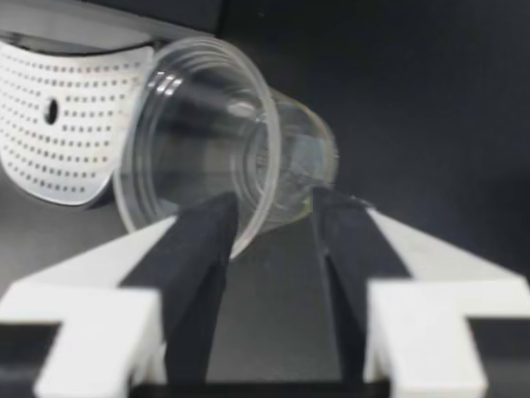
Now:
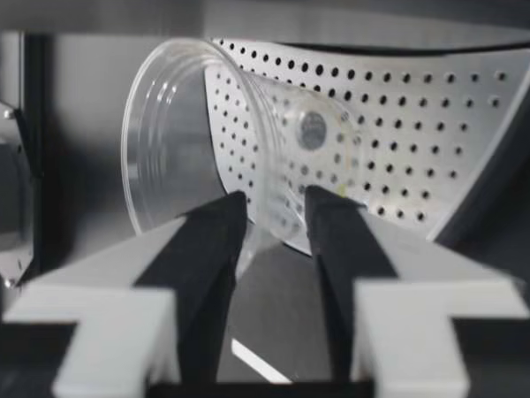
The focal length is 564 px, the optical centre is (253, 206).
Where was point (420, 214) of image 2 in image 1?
[106, 158]
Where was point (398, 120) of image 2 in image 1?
[94, 98]
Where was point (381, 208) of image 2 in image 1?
[86, 158]
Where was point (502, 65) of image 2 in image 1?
[135, 57]
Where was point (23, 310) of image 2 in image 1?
on the gripper
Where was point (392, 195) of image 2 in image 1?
[90, 147]
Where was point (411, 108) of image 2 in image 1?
[98, 88]
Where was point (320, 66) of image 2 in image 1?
[54, 67]
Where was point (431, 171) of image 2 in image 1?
[109, 128]
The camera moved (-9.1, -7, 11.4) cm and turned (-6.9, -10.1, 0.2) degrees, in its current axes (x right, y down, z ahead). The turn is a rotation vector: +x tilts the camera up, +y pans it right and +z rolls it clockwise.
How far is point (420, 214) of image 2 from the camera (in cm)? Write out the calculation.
Match in image 1: (106, 158)
Lens distortion: small
With the camera's turn undone = (106, 158) rotated by (6.9, 10.1, -0.2) degrees = (207, 91)
Shift in x = 207 − 420 = -213 px
Pixels from centre = 207 − 253 = -46 px
Depth = (focal length × move right − pixels from centre × move ahead) / shift = (564 × (-9.1) − (-46) × 11.4) / (-213) = (-5132.4 − (-524.4)) / (-213) = -4608 / (-213) = 21.6 cm
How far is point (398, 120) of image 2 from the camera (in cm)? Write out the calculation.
Match in image 1: (94, 98)
Lens distortion: small
With the camera's turn undone = (94, 98) rotated by (6.9, 10.1, -0.2) degrees = (194, 31)
Shift in x = 194 − 398 = -204 px
Pixels from centre = 194 − 253 = -59 px
Depth = (focal length × move right − pixels from centre × move ahead) / shift = (564 × (-9.1) − (-59) × 11.4) / (-204) = (-5132.4 − (-672.6)) / (-204) = -4459.8 / (-204) = 21.9 cm
